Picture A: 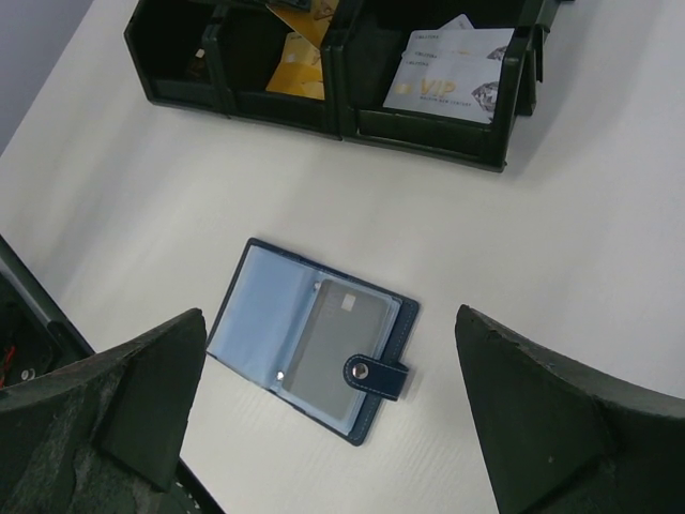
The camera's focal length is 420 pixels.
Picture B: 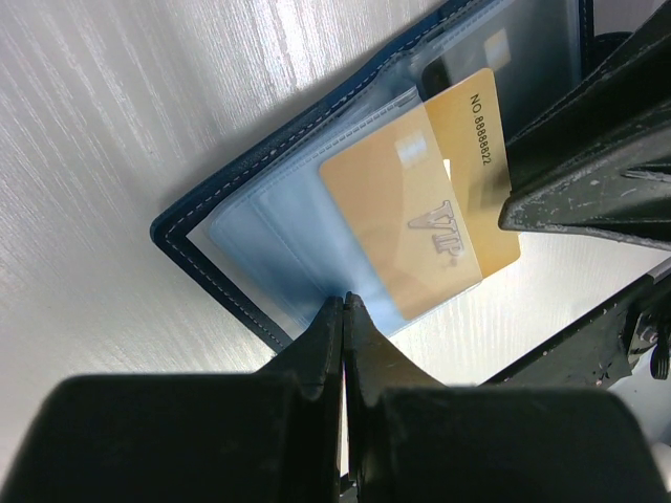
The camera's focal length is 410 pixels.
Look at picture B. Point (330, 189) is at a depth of 11.7 cm.
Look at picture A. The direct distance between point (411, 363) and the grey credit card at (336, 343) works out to 5.4 cm.
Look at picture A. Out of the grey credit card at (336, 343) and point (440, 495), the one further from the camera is the grey credit card at (336, 343).
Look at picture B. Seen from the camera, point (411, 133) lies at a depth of 11.4 cm.
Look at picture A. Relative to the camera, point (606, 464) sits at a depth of 6.8 cm.
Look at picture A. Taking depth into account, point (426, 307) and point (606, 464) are 21.5 cm apart.
